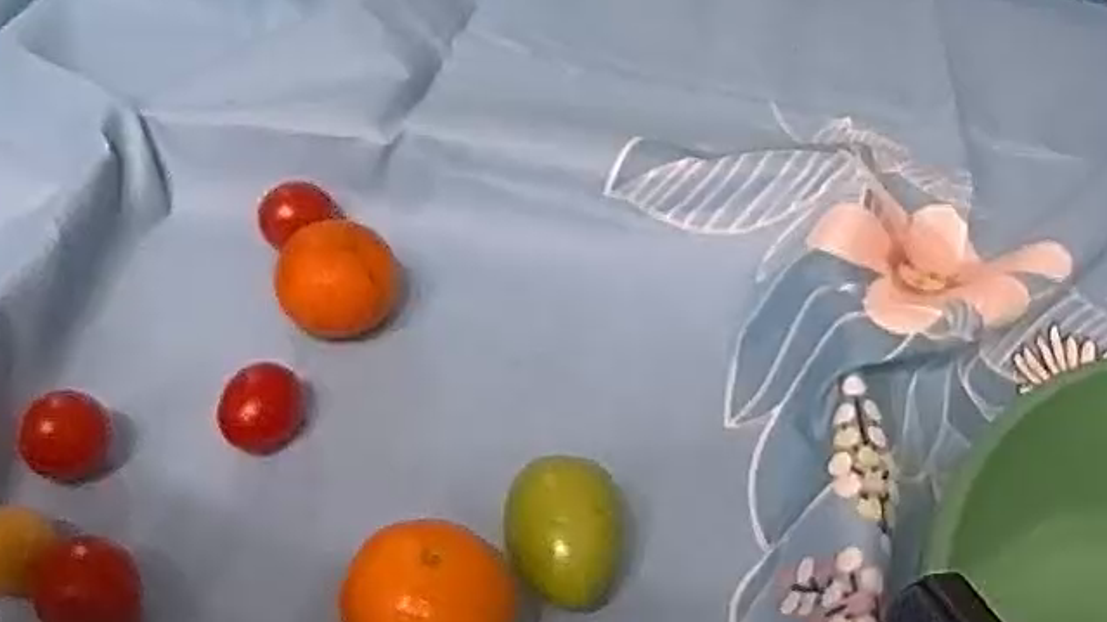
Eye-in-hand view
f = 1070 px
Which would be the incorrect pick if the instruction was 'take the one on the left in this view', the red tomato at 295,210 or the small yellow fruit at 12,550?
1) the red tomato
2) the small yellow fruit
1)
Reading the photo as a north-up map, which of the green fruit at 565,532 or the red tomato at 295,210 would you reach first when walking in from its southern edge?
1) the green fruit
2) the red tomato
1)
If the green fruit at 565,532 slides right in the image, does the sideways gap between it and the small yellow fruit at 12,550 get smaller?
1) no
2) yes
1)
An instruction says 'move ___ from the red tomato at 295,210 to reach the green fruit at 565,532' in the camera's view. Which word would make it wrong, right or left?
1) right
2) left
2)
